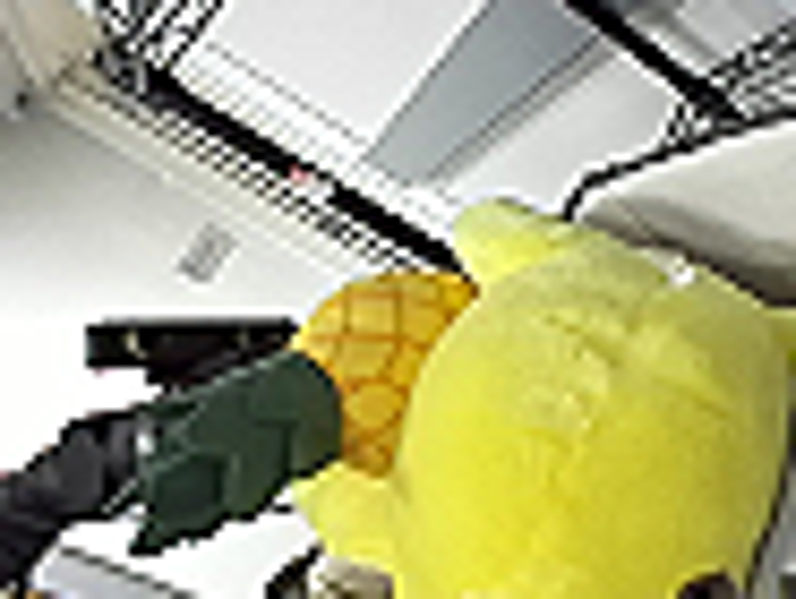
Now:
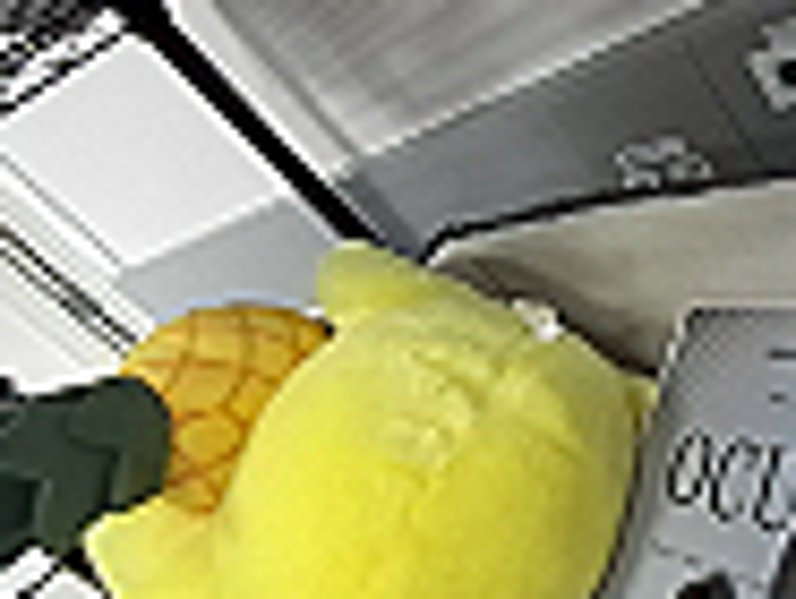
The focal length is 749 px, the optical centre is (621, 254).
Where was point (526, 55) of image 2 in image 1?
out of view
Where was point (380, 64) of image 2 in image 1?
out of view
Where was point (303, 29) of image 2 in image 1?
out of view
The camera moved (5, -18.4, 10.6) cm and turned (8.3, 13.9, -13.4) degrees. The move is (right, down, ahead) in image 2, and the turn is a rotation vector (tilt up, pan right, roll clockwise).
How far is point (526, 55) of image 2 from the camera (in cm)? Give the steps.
Same point in image 1: out of view, so can't triangulate
Depth: about 53.2 cm
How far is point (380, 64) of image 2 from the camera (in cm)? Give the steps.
Same point in image 1: out of view, so can't triangulate
Depth: about 61.6 cm
